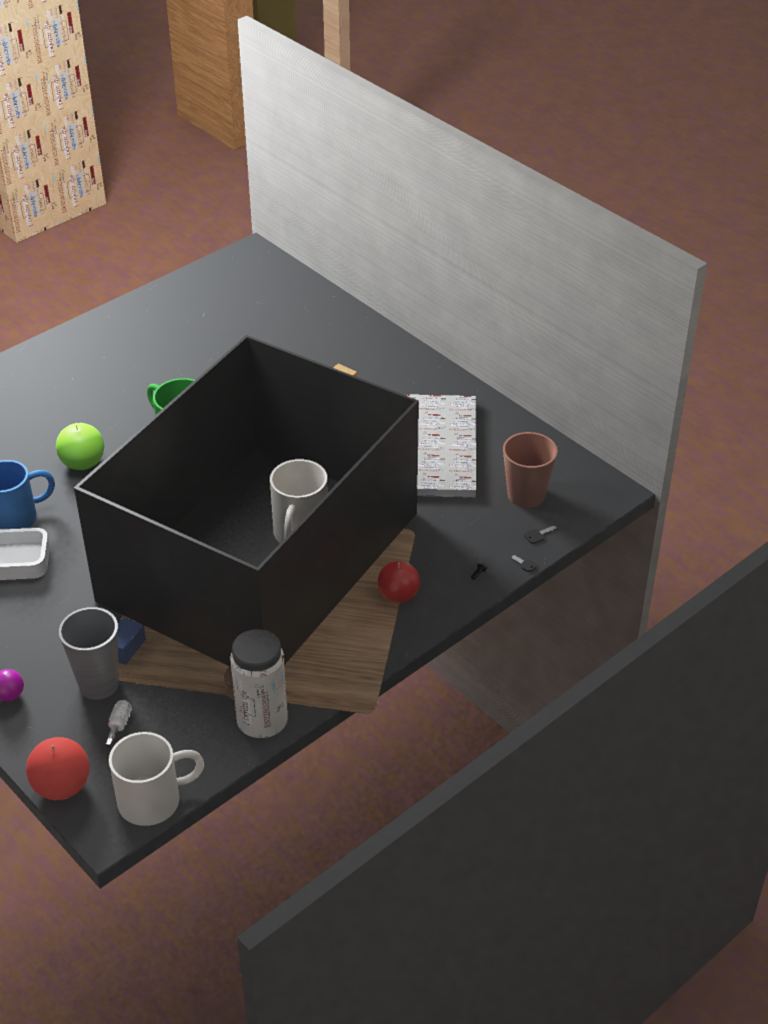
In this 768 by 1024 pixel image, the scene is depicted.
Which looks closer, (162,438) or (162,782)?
(162,782)

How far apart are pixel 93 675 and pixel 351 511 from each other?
0.413m

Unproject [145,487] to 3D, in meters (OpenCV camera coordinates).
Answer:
(-0.342, -0.035, 2.237)

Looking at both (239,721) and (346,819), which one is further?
(346,819)

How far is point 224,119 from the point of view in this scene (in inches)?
185.35

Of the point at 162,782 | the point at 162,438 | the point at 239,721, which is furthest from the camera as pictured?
the point at 162,438

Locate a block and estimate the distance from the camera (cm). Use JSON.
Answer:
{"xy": [129, 639], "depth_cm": 214.0}

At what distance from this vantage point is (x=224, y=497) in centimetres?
239.5

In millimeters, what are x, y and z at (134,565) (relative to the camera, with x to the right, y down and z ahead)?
(-339, 73, 2123)

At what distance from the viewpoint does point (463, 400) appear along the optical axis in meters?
2.549

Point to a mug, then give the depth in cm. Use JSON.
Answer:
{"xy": [145, 764], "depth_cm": 199.2}

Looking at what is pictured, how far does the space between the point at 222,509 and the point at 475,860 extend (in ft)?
2.569

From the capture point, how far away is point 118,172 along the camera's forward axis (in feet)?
15.278

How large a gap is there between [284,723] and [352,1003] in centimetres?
40.9

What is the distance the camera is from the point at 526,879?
194.4cm

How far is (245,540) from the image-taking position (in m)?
2.325

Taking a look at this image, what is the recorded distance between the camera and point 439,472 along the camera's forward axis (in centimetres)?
241.9

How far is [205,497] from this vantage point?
239.5 cm

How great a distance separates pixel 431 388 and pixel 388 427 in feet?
1.083
